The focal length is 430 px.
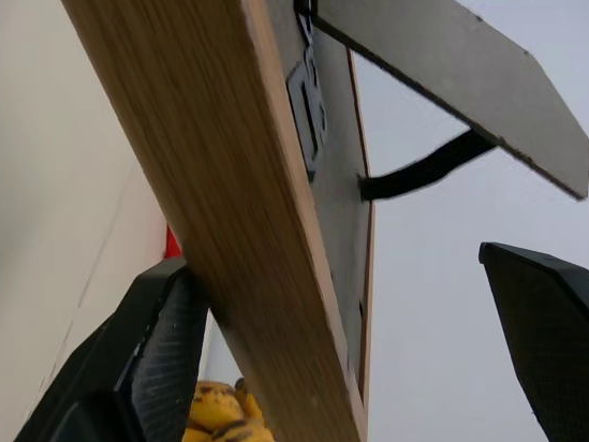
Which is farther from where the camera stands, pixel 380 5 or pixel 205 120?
pixel 380 5

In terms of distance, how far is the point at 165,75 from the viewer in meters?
0.066

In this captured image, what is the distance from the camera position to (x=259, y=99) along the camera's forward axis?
0.064m

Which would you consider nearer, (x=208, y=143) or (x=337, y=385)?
(x=208, y=143)

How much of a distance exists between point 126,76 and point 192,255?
3.4 centimetres

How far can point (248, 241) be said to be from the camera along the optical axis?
3.09 inches

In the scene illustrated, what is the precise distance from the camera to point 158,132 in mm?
71

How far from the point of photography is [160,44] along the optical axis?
0.207 feet

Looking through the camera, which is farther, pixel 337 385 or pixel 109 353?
pixel 337 385

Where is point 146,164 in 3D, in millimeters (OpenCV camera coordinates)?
(-26, -10, 75)

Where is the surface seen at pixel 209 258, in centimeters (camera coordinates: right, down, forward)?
(-1.6, 0.7, 8.2)

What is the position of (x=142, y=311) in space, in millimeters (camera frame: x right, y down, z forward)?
(-24, 15, 69)

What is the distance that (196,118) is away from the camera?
67 millimetres

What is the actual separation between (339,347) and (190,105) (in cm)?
5.7

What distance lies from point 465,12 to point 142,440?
143mm

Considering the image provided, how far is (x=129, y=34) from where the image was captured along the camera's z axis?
6.4 cm

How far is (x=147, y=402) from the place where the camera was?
6.3 centimetres

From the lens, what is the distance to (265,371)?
0.098m

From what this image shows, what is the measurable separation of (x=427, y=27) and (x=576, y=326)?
0.082 meters

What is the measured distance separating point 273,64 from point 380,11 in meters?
0.049

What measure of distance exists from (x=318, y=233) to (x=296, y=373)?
36 mm
